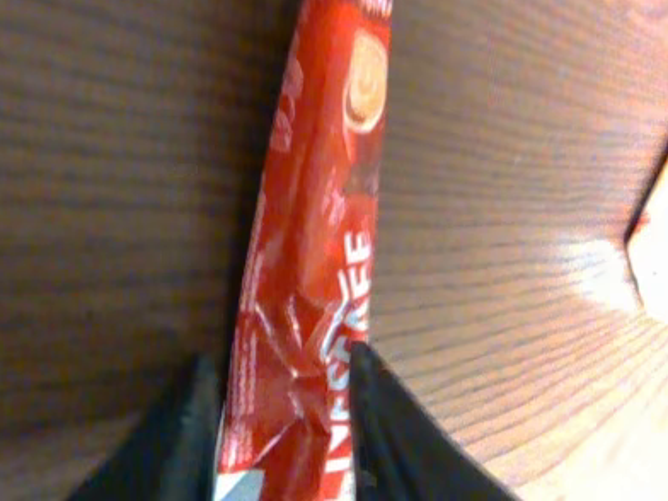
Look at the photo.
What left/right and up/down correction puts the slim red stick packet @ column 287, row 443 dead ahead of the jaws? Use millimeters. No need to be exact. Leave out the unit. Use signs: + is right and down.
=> [4, 5]
